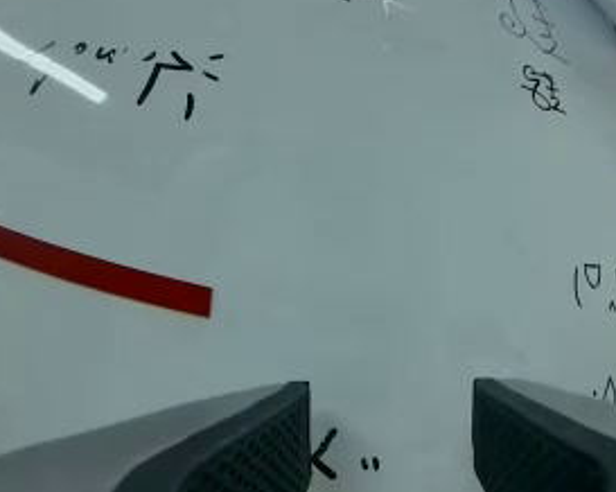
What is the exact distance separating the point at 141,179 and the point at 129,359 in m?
0.064

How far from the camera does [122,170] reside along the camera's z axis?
0.125 metres

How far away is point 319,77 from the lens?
0.154 meters

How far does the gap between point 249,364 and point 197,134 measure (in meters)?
0.090

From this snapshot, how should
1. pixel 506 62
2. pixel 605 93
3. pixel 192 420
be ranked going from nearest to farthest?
1. pixel 192 420
2. pixel 506 62
3. pixel 605 93

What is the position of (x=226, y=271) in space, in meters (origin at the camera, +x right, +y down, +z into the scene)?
(-0.030, 0.009, 0.126)

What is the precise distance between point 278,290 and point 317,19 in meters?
0.142

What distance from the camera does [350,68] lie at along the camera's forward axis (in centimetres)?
16.0

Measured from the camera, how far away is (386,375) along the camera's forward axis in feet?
0.430

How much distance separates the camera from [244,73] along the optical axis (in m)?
0.145

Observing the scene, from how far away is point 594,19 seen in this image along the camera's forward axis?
28.8 centimetres

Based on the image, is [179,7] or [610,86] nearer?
[179,7]

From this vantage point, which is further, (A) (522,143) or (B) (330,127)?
(A) (522,143)

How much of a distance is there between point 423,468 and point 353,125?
15.6 cm

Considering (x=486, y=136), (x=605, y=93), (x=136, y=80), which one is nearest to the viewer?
(x=136, y=80)

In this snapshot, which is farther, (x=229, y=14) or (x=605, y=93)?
(x=605, y=93)

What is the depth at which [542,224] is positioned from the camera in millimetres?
171

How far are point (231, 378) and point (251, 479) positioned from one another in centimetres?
4.9

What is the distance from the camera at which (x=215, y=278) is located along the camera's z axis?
125mm

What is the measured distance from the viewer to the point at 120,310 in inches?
4.52

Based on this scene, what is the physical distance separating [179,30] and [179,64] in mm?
21

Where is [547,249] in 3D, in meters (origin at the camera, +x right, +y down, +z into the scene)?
(0.139, 0.004, 0.168)

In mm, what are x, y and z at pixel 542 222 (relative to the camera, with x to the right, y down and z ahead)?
(139, -13, 171)
